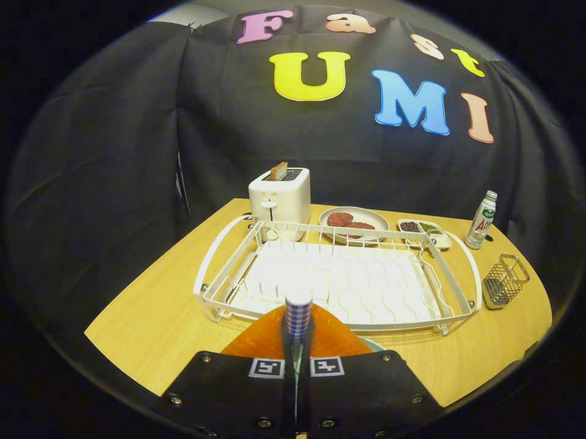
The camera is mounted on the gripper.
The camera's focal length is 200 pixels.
Input: Distance of the dish rack at pixel 336,283 from the lens?
Output: about 13.3 inches
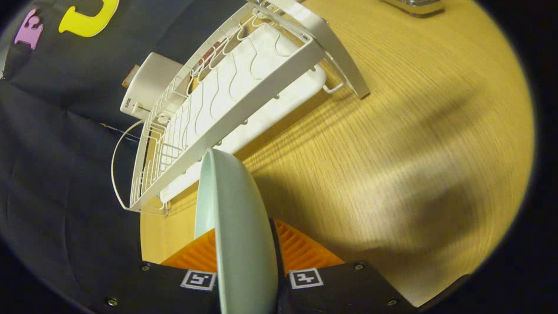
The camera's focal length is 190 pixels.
Input: Distance of the wooden table at pixel 403,150 from the lens?
Output: about 5.0 inches
